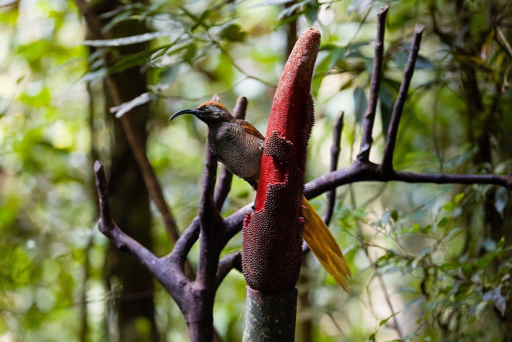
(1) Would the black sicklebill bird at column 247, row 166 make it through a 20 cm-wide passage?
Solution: Yes
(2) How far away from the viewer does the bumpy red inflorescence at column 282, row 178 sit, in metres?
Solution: 1.100 m
